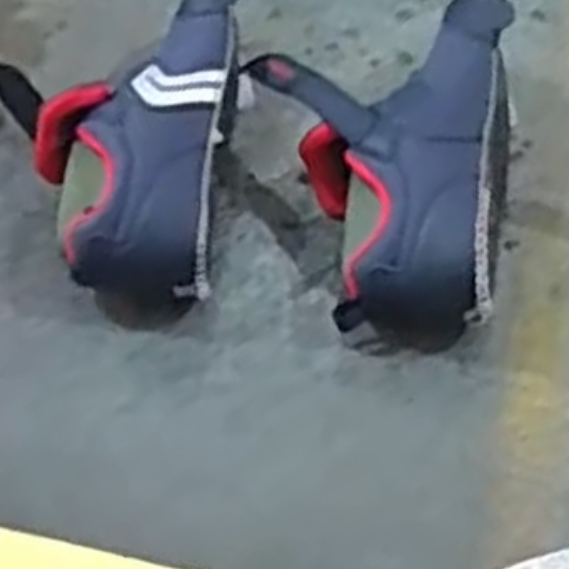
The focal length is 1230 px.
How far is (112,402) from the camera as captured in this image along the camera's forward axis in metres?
0.626

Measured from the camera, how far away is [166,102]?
0.669 m

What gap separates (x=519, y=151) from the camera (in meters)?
0.764

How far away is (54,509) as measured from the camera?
60.2 cm

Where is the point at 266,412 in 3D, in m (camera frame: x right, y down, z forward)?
(-0.009, 0.066, 0.628)

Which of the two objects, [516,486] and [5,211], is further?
[5,211]

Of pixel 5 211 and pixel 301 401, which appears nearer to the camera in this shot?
pixel 301 401

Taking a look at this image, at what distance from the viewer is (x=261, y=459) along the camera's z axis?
2.003 feet

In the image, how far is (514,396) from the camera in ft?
2.098

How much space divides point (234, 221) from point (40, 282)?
4.54 inches

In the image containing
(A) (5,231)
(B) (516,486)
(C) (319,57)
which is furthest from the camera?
(C) (319,57)

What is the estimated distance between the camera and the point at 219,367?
0.647 metres

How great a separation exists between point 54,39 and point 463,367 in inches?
13.75

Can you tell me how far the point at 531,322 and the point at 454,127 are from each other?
11.4cm

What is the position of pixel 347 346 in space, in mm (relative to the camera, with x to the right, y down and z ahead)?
(34, 33, 658)

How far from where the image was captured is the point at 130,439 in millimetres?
618

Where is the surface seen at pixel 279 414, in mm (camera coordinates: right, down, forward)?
(-3, 66, 627)

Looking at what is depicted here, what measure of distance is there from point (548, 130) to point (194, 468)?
0.322 metres

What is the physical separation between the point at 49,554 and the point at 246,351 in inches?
6.82

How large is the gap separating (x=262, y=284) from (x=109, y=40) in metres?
0.226

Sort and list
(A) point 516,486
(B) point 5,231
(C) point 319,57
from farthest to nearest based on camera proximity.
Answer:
(C) point 319,57, (B) point 5,231, (A) point 516,486

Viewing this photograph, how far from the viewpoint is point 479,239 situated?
2.045 feet
